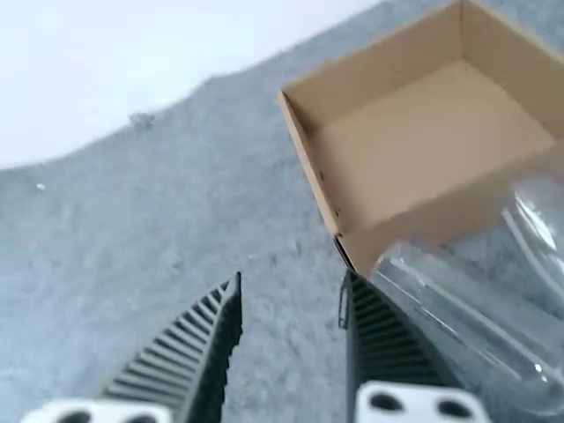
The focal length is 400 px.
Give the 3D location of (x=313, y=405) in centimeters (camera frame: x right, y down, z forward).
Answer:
(1.7, 10.1, 21.3)

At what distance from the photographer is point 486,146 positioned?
26.6 centimetres

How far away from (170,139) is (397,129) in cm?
22.6

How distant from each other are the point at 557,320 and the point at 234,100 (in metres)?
0.328

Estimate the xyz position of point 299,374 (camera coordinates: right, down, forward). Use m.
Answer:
(0.010, 0.089, 0.225)

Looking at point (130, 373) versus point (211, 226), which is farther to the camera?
point (211, 226)

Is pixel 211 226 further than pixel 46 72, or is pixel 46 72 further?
pixel 46 72

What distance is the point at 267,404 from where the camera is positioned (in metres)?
0.223

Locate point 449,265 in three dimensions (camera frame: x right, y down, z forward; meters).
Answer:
(0.089, 0.026, 0.211)

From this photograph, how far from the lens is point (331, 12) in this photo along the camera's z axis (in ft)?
1.419

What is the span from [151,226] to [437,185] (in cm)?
23.5

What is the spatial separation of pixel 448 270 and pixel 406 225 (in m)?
0.031

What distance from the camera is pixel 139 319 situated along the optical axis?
30.1 cm

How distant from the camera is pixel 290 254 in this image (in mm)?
271

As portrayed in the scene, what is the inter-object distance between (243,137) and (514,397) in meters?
0.280

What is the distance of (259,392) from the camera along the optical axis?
0.755 feet

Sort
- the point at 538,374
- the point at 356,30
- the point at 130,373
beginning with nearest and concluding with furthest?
1. the point at 130,373
2. the point at 538,374
3. the point at 356,30

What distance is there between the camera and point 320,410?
0.211 meters

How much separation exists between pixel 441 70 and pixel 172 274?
0.869 feet

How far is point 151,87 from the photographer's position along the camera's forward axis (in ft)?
1.579

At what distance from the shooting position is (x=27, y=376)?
311 millimetres

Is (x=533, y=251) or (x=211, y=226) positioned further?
(x=211, y=226)

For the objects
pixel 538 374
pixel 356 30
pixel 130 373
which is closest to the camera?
pixel 130 373
